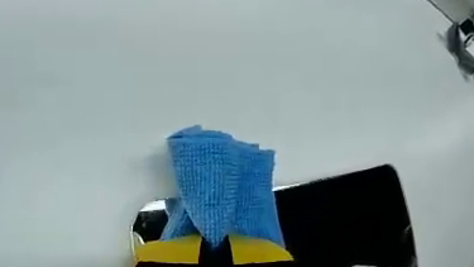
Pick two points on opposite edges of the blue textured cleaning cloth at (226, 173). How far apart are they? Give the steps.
Physical size ~ 5.1 cm
Opposite edges: (223, 240), (229, 135)
Size in pixels = sqrt((229 - 223)**2 + (240 - 135)**2) = 105 px
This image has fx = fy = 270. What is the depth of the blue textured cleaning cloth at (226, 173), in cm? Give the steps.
Depth = focal length * physical size / size in pixels = 270 * 5.1 / 105 = 13.1 cm
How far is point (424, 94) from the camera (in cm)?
31.6
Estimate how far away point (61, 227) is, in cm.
11.7
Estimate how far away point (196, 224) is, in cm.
11.6
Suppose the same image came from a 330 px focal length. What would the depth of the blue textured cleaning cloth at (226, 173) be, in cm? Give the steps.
Depth = focal length * physical size / size in pixels = 330 * 5.1 / 105 = 16.0 cm
